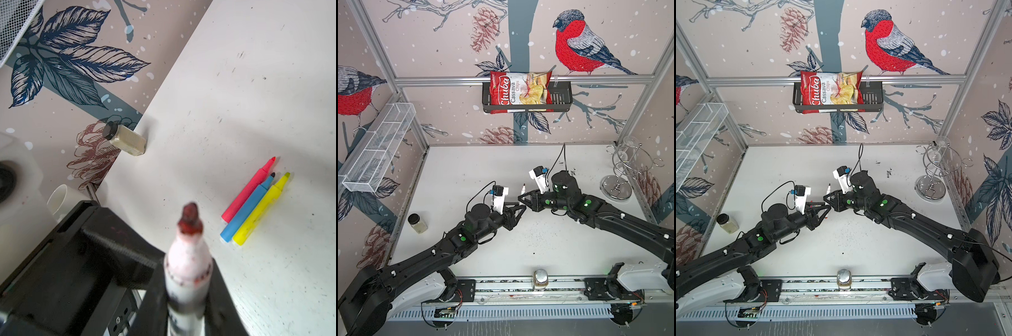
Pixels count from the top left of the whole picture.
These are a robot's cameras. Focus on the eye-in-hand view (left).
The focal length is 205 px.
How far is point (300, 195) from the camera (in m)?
0.27
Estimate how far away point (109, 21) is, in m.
0.55
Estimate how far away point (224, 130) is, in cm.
39.9
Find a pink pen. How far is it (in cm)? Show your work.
Position in the image: (249, 190)
Edge pixels: (224, 220), (275, 158)
Span in the image = sqrt((275 - 224)^2 + (220 - 158)^2) = 80 px
Real span: about 11.7 cm
Depth = focal length * real span / span in the image = 205 * 11.7 / 80 = 30.0 cm
